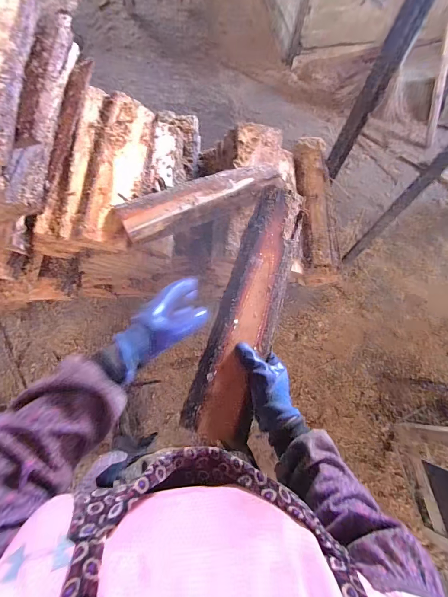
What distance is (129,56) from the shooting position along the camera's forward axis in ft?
6.121

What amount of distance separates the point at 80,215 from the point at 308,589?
0.812 metres

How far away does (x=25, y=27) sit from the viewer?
581mm

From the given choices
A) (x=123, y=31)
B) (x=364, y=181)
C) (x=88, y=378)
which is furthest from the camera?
(x=123, y=31)

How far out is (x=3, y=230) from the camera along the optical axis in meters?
0.734

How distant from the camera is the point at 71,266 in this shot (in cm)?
93.7

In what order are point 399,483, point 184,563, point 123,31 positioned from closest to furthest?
point 184,563 < point 399,483 < point 123,31

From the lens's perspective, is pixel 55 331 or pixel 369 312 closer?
pixel 55 331

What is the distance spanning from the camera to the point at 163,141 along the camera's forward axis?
983 millimetres

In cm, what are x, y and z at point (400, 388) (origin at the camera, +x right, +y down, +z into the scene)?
(81.7, 41.7, 148.1)

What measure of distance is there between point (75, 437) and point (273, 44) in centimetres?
247.8

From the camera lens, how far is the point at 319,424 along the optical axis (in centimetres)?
137.5

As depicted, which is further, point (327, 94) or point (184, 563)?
point (327, 94)

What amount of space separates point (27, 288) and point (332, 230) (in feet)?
3.289

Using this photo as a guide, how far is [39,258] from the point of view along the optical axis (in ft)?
2.855

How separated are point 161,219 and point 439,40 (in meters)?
1.951

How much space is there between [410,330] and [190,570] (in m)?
1.612

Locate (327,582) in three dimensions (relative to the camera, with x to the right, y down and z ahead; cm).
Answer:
(7.1, 19.6, 22.2)

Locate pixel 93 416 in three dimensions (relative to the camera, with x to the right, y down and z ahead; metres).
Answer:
(-0.160, 0.143, 0.388)

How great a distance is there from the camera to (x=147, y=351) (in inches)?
16.73

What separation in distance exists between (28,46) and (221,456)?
2.488ft

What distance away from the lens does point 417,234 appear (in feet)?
5.397
